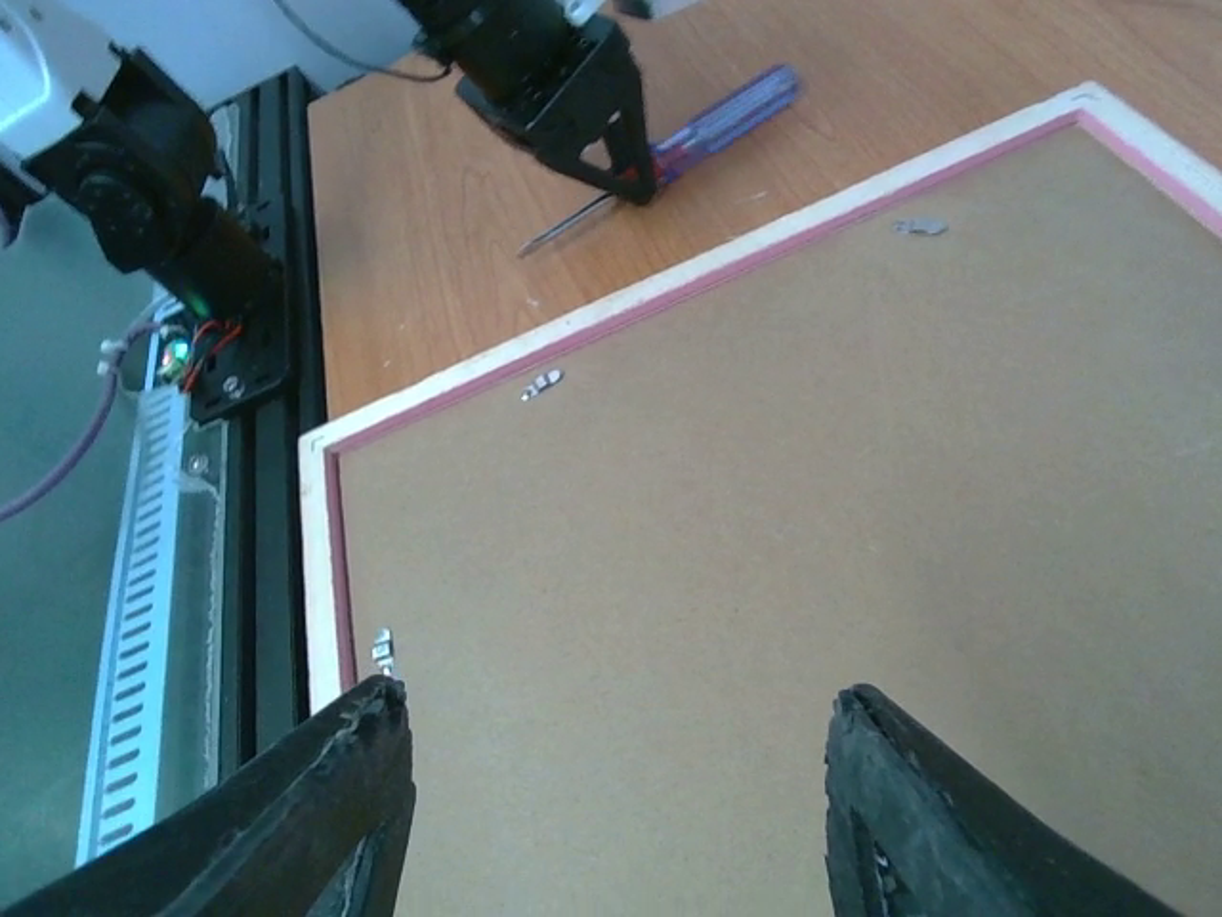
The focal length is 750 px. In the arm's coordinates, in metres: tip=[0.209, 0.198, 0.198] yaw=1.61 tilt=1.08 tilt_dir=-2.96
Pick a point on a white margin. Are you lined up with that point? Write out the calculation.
White margin: pixel (1093, 100)
Going straight down, the gripper lands at: (768, 849)
Offset right in the image ~ 0.192 m
Offset up in the image ~ 0.313 m
Image right, in the arm's axes = (cos(yaw), sin(yaw)) = (cos(1.61), sin(1.61)) = (-0.039, 0.999)
Image up, in the arm's axes = (-sin(yaw), cos(yaw)) = (-0.999, -0.039)
Move = offset right * image right + offset up * image up = 0.192 * (-0.039, 0.999) + 0.313 * (-0.999, -0.039) = (-0.320, 0.180) m
Target = tip + move = (0.209, 0.198) + (-0.320, 0.180) = (-0.111, 0.378) m
Distance to move = sqrt((-0.320)**2 + 0.180**2) = 0.367 m
Lined up (within 0.02 m)? 0.367 >= 0.02, so no
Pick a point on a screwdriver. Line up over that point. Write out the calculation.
Screwdriver: pixel (753, 104)
Going straight down, the gripper lands at: (768, 849)
Offset right in the image ~ 0.036 m
Offset up in the image ~ 0.382 m
Image right, in the arm's axes = (cos(yaw), sin(yaw)) = (cos(1.61), sin(1.61)) = (-0.039, 0.999)
Image up, in the arm's axes = (-sin(yaw), cos(yaw)) = (-0.999, -0.039)
Move = offset right * image right + offset up * image up = 0.036 * (-0.039, 0.999) + 0.382 * (-0.999, -0.039) = (-0.383, 0.021) m
Target = tip + move = (0.209, 0.198) + (-0.383, 0.021) = (-0.174, 0.219) m
Distance to move = sqrt((-0.383)**2 + 0.021**2) = 0.384 m
Lined up before moving (within 0.02 m)? 0.384 >= 0.02, so no
